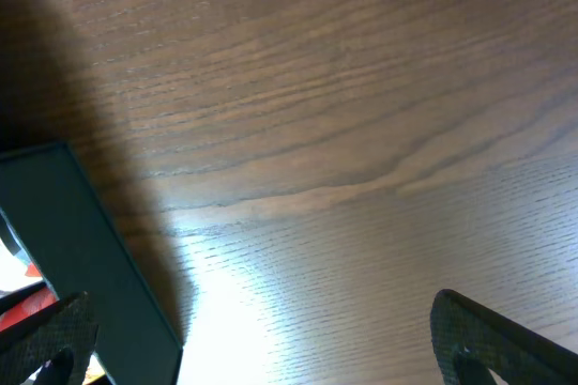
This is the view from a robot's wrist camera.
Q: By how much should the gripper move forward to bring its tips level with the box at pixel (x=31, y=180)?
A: Approx. 9.5 centimeters.
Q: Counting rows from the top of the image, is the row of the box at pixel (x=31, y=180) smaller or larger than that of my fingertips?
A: Smaller.
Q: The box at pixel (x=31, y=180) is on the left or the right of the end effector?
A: left
